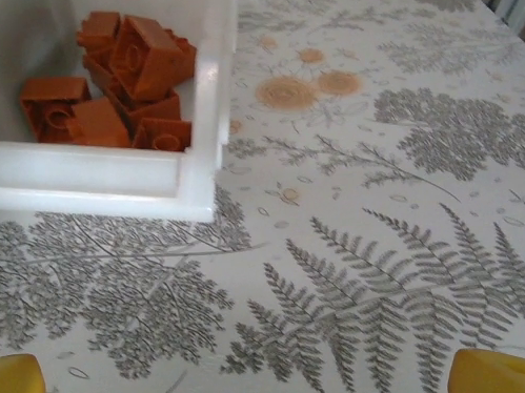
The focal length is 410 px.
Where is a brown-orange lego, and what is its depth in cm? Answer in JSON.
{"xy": [146, 60], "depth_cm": 20.6}
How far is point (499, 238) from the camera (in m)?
0.21
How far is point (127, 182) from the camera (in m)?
0.17
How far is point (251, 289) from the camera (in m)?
0.18
